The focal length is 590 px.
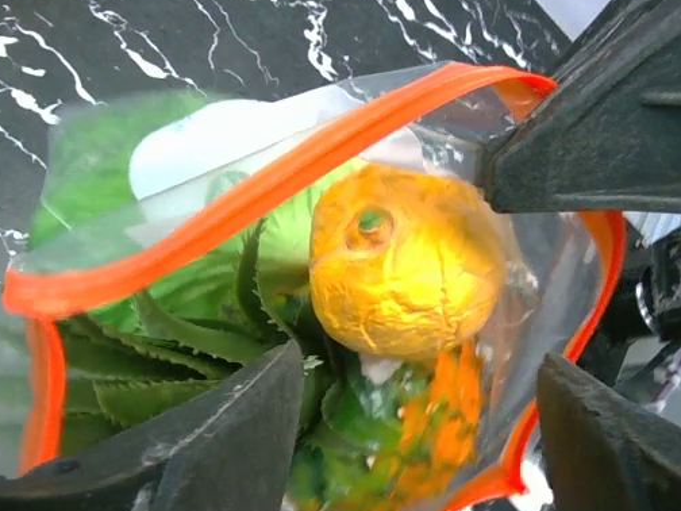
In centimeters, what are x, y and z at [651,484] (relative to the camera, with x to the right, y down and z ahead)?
(3.9, 2.9, 6.7)

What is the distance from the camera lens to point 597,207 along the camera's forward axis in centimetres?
11.8

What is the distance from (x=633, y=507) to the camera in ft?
0.24

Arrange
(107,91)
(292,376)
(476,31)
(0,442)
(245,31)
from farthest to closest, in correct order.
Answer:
(476,31) > (245,31) > (107,91) > (0,442) > (292,376)

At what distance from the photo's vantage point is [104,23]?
0.40 metres

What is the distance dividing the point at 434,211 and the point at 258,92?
337mm

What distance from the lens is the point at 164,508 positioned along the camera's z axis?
0.252ft

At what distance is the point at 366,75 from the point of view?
1.552 ft

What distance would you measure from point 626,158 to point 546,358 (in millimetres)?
48

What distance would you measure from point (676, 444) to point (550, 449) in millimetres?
48

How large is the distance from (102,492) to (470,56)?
52.5cm

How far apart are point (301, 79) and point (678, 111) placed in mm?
366

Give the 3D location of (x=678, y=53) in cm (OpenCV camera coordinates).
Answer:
(6.5, -3.9, 10.6)

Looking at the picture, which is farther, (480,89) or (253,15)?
(253,15)

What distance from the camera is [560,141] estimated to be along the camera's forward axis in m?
0.11

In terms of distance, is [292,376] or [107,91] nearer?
[292,376]

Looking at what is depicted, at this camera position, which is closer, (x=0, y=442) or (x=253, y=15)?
(x=0, y=442)

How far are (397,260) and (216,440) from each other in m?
0.05

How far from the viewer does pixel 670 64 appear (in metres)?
0.11

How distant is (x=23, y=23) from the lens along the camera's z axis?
384 millimetres

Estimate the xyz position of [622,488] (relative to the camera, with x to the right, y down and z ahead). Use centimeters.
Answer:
(4.0, 3.3, 7.7)

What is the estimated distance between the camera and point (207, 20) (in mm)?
432

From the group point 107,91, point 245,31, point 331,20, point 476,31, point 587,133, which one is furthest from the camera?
point 476,31
